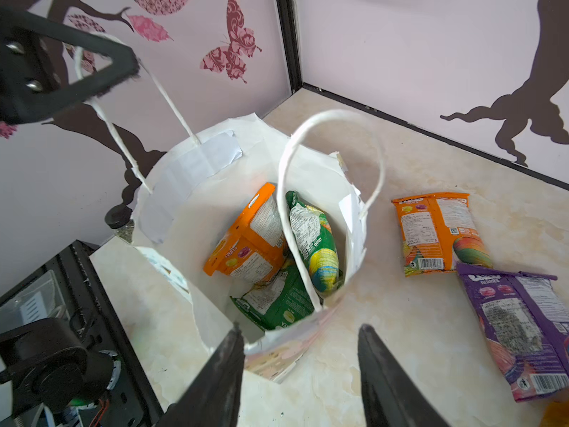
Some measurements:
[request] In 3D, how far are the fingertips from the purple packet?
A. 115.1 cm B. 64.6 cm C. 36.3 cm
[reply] C
